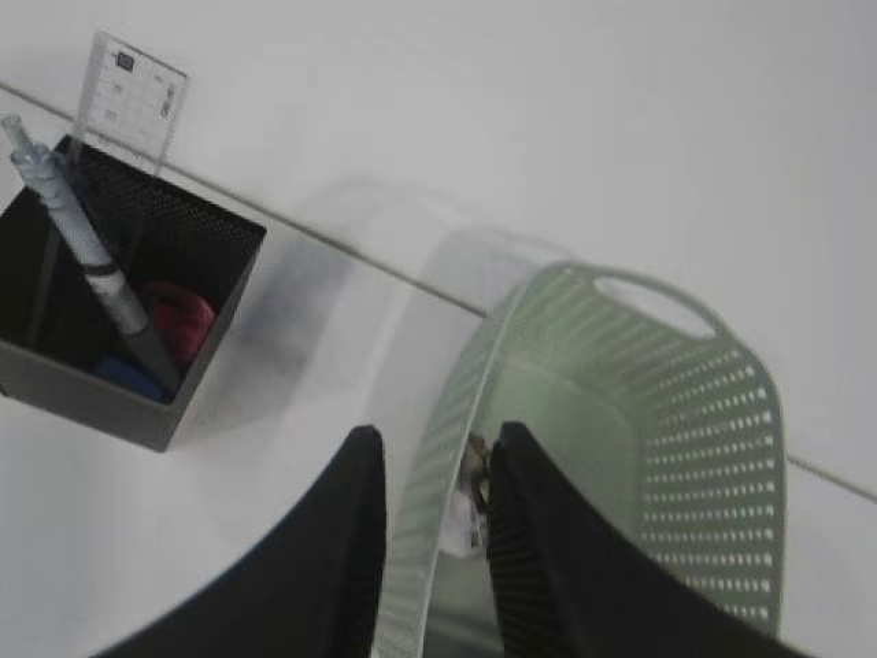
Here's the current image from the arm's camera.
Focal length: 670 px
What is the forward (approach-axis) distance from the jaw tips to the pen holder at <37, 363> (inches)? 3.3 in.
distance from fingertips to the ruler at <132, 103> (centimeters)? 16.1 cm.
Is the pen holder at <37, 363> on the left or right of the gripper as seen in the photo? Left.
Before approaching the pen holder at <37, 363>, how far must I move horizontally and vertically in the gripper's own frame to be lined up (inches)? 4.7 in left, 1.2 in down.
